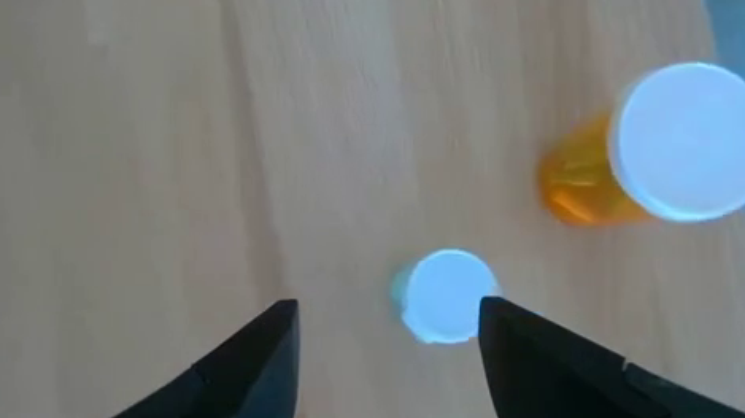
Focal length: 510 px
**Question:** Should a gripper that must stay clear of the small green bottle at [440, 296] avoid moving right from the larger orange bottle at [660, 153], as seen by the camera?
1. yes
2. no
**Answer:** 2

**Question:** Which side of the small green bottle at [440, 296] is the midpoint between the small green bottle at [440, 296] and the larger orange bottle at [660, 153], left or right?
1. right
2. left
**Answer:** 1

